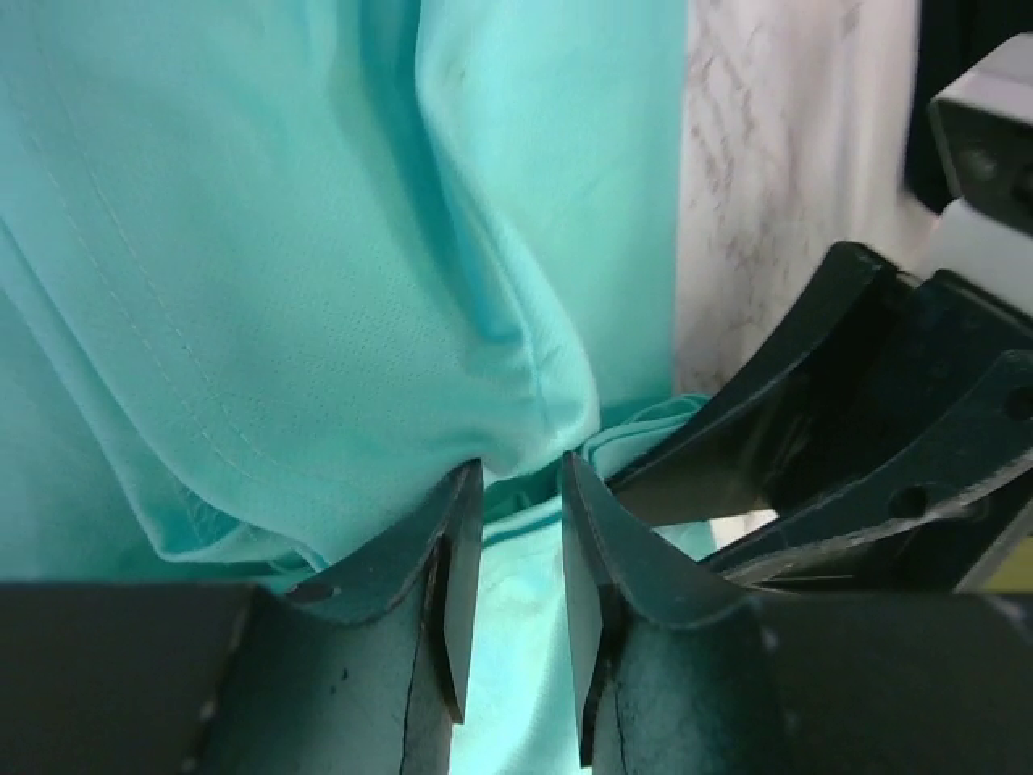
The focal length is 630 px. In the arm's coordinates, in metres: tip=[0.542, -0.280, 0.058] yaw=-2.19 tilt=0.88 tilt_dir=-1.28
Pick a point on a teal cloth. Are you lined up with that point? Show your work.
Teal cloth: pixel (339, 251)
Where the gripper would land if it went straight down: (468, 445)
Error right in the image ~ -0.030 m
Error up in the image ~ 0.050 m
Image right, in the arm's axes = (cos(yaw), sin(yaw)) = (cos(-2.19), sin(-2.19)) = (-0.580, -0.814)
Image up, in the arm's axes = (-sin(yaw), cos(yaw)) = (0.814, -0.580)
Move = error right * image right + error up * image up = -0.030 * (-0.580, -0.814) + 0.050 * (0.814, -0.580) = (0.058, -0.005) m
Goal = tip + move = (0.542, -0.280) + (0.058, -0.005) = (0.600, -0.285) m
Length of the move = sqrt(0.058**2 + (-0.005)**2) = 0.058 m
Lined up (within 0.02 m)? 0.058 >= 0.02, so no
